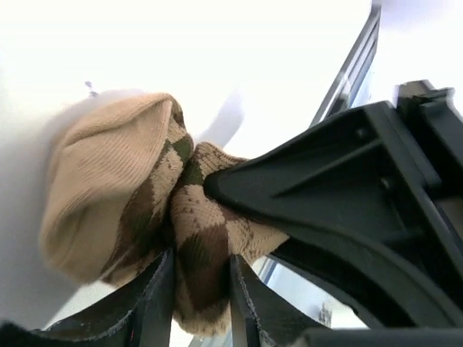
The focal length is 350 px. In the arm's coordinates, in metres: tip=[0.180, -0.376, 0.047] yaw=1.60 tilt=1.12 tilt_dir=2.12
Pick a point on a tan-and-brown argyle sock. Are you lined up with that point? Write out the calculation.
Tan-and-brown argyle sock: at (126, 198)
Where the gripper would land, going straight down: (202, 259)
Offset right in the picture ~ -0.027 m
Offset up in the picture ~ 0.034 m
Picture right, in the arm's axes = (cos(yaw), sin(yaw)) = (cos(1.60), sin(1.60)) = (-0.029, 1.000)
Picture up, in the arm's axes = (-sin(yaw), cos(yaw)) = (-1.000, -0.029)
Move = offset right * picture right + offset up * picture up = -0.027 * (-0.029, 1.000) + 0.034 * (-1.000, -0.029) = (-0.033, -0.028) m
Target = tip + move = (0.180, -0.376) + (-0.033, -0.028) = (0.147, -0.404) m
Distance to move = sqrt((-0.033)**2 + (-0.028)**2) = 0.043 m
Lined up (within 0.02 m)? 0.043 >= 0.02, so no
